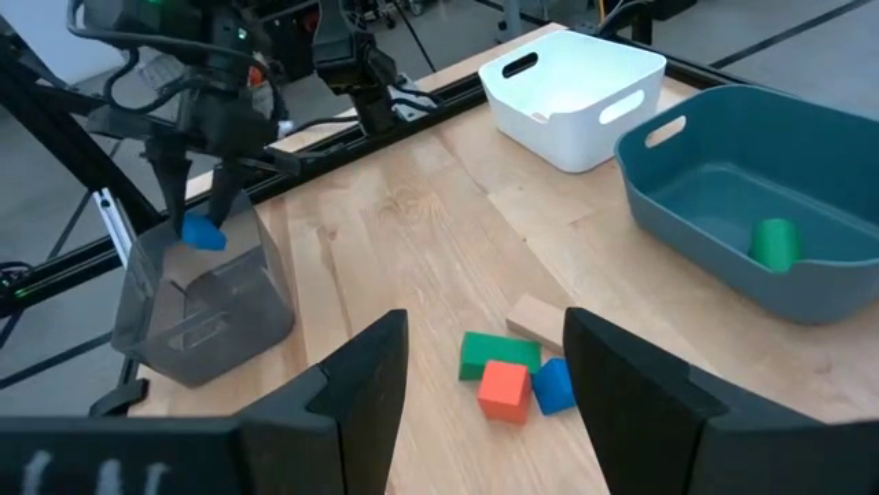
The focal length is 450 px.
For a straight-on approach to the red-orange cube, shift the end effector 3.2 cm to the right and 13.8 cm down.
Getting the TCP in line with the blue block located at (551,384) takes 6.5 cm to the right and 14.0 cm down.
In this image, the depth of the green block located at (484,345) is roughly 34.3 cm.
The blue block located at (551,384) has a depth from the camera of 30.8 cm.
The red-orange cube appears at a camera distance of 30.3 cm.
